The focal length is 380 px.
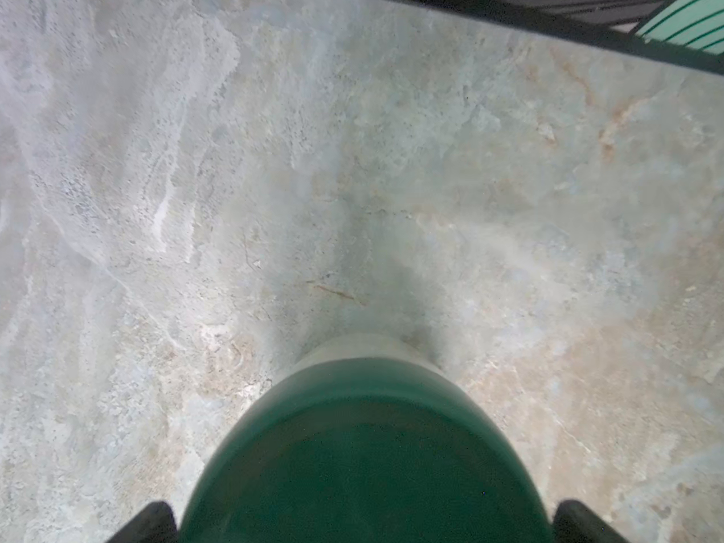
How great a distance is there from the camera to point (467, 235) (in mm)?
189

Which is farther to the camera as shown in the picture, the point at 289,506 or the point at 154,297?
the point at 154,297

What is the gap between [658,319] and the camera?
0.185 metres

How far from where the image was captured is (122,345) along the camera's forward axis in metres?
0.188

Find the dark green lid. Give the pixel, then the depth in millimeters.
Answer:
(363, 516), 75 millimeters

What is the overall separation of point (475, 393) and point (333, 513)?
0.125 meters

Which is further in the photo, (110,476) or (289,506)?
(110,476)

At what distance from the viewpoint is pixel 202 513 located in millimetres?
76

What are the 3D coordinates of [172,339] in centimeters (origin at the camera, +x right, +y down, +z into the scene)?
(-9.4, 3.2, 18.8)

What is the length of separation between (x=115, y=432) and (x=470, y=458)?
7.31 inches

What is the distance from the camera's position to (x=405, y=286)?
0.616 ft

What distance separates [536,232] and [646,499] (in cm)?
13.2

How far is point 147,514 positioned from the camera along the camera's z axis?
0.084m

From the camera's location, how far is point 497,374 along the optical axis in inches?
7.24

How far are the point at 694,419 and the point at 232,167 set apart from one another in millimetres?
253

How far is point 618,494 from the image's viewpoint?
0.179m

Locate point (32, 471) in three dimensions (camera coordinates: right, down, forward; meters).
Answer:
(-0.164, 0.094, 0.185)
